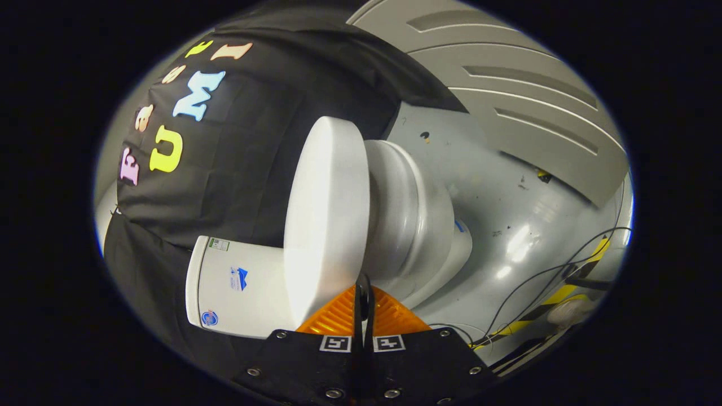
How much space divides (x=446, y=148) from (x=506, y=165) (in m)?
0.253

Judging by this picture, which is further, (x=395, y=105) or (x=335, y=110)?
(x=395, y=105)

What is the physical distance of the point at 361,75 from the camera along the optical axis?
32.67 inches

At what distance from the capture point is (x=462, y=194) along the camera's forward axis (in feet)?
1.659

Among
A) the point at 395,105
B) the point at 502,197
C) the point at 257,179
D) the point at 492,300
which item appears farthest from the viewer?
the point at 395,105

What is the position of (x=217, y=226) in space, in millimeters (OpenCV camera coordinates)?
(-939, 113, 878)

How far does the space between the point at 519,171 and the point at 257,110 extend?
1.192m

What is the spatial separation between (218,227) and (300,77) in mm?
1144

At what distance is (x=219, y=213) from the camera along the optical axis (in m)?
0.866

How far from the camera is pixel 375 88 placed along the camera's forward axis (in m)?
0.921

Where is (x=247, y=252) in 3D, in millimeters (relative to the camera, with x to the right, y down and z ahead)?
(-344, 139, 439)

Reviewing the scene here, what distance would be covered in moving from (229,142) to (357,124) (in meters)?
0.764

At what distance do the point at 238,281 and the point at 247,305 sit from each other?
3.14 inches

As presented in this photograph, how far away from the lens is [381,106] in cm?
101.1

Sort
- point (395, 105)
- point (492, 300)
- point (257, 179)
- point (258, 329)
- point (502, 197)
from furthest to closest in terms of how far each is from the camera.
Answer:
point (395, 105) → point (257, 179) → point (502, 197) → point (492, 300) → point (258, 329)

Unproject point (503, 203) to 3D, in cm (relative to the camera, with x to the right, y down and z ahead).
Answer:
(37.3, -2.3, 40.7)

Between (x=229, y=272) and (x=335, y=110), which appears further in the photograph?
(x=335, y=110)

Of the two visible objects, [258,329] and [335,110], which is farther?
[335,110]

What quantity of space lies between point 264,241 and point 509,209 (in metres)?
1.284

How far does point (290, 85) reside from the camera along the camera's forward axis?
72.9cm

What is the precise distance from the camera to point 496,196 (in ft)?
1.402

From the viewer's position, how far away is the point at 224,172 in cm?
79.9

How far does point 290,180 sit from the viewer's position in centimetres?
100.1
